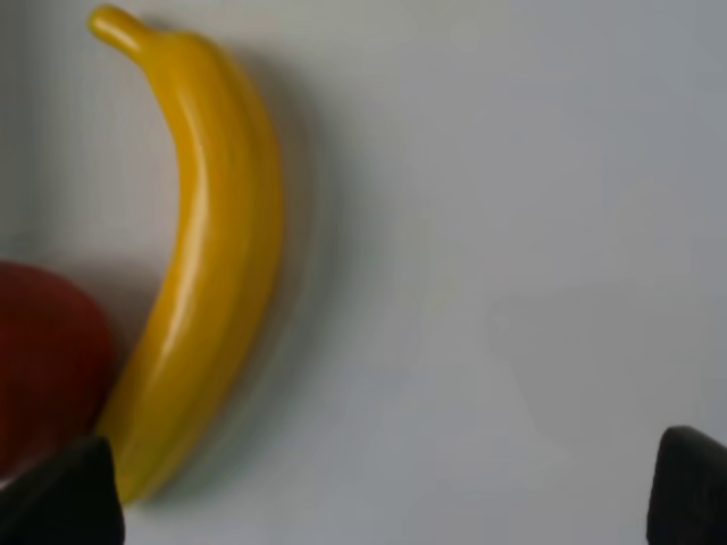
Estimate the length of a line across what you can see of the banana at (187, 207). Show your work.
Real size ≈ 15.5 cm
Endpoints: (184, 32), (193, 444)
Size in pixels = √((193 − 184)² + (444 − 32)²) = 412 px
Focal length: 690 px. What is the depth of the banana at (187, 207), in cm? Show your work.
Depth = focal length × real size / size in pixels = 690 × 15.5 / 412 = 26.0 cm
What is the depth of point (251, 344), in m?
0.289
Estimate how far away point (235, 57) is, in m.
0.292
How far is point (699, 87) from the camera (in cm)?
25.5
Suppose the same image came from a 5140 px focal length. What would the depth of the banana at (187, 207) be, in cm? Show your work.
Depth = focal length × real size / size in pixels = 5140 × 15.5 / 412 = 193.4 cm
